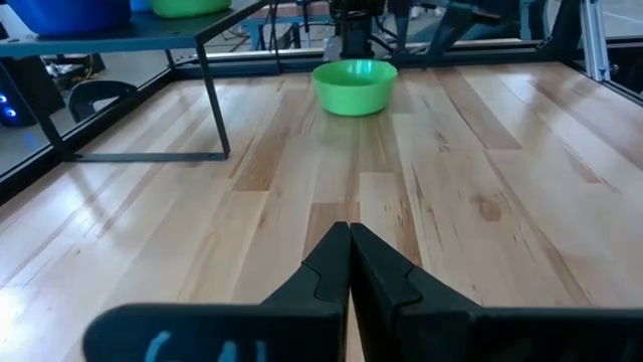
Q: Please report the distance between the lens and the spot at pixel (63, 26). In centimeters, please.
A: 31.9 cm
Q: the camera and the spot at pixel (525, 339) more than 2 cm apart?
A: yes
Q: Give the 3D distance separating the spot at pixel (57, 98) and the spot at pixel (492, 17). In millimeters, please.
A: 3348 mm
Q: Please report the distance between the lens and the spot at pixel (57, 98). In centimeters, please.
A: 265.8 cm
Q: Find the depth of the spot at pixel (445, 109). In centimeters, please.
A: 44.9 cm
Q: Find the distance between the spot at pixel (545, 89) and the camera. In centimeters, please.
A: 48.1 cm
